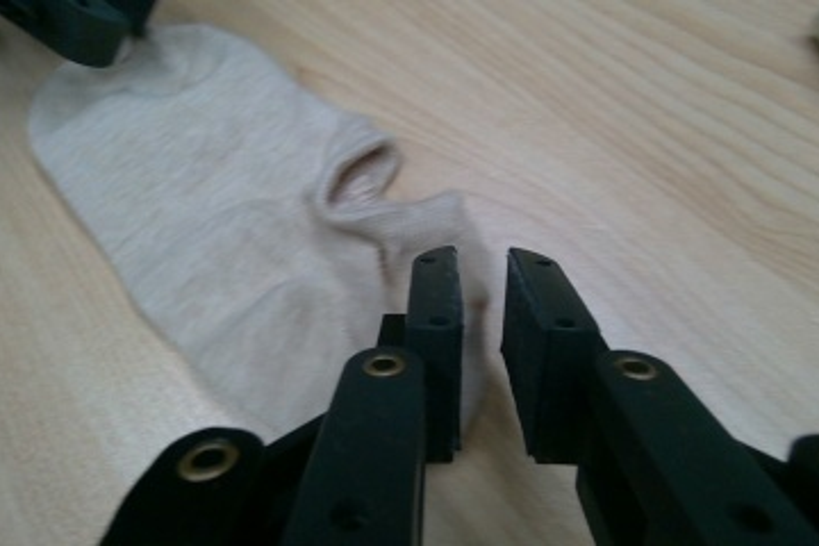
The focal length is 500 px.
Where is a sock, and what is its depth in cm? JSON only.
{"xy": [221, 176], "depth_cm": 14.4}
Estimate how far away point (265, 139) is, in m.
0.148
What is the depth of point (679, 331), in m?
0.120
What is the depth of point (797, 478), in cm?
5.6
